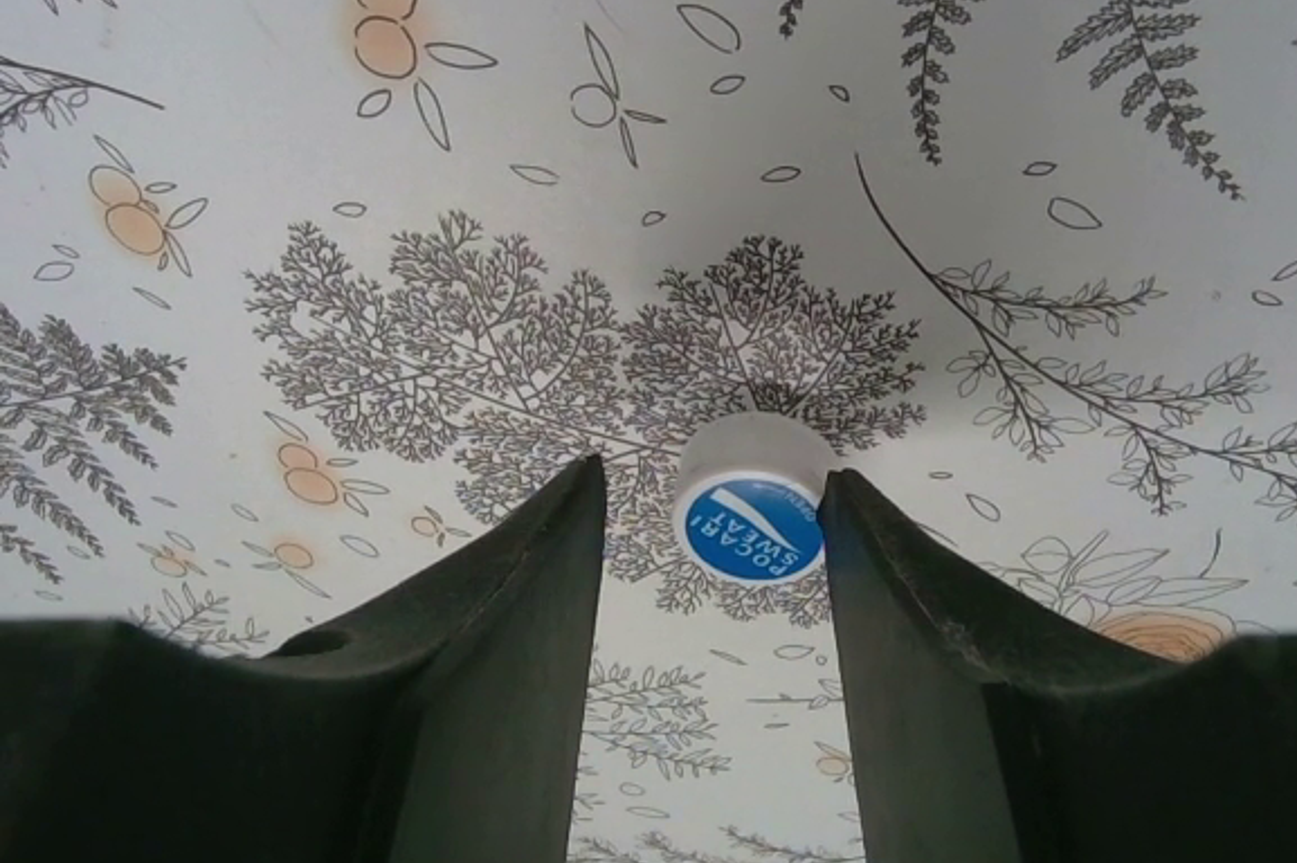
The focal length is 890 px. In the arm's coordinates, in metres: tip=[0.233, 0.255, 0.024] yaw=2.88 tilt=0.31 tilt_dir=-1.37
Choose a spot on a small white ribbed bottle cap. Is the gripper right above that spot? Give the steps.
Small white ribbed bottle cap: at (756, 468)
Spot straight below the gripper: (713, 483)
Gap right in the picture ~ 0.007 m
Gap up in the picture ~ 0.005 m
Picture right, in the arm's axes = (cos(yaw), sin(yaw)) = (cos(2.88), sin(2.88)) = (-0.966, 0.259)
Picture up, in the arm's axes = (-sin(yaw), cos(yaw)) = (-0.259, -0.966)
Move = gap right * picture right + gap up * picture up = 0.007 * (-0.966, 0.259) + 0.005 * (-0.259, -0.966) = (-0.008, -0.003) m
New position = tip + move = (0.233, 0.255) + (-0.008, -0.003) = (0.225, 0.252) m
Length of the move = sqrt((-0.008)**2 + (-0.003)**2) = 0.009 m
Lined up (within 0.02 m)? 0.009 < 0.02, so yes
